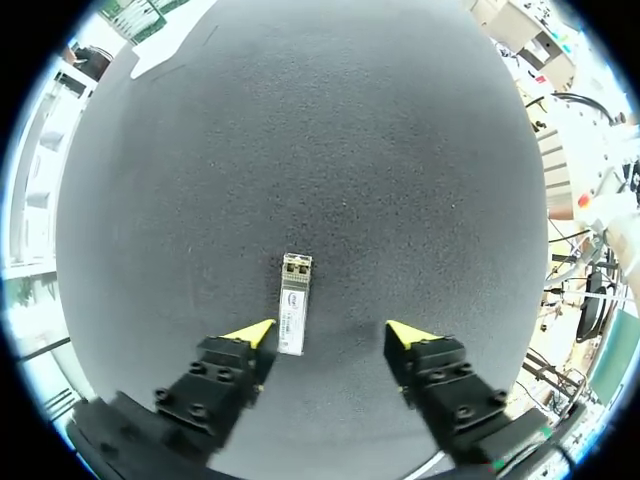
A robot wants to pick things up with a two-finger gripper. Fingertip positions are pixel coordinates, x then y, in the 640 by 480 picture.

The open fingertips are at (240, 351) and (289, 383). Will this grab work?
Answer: No

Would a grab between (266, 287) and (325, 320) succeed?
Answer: Yes

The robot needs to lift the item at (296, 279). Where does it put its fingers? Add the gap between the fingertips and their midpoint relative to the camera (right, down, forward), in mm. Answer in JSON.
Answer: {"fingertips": [[262, 300], [328, 310]], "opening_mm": 37, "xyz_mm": [-19, 33, 109]}

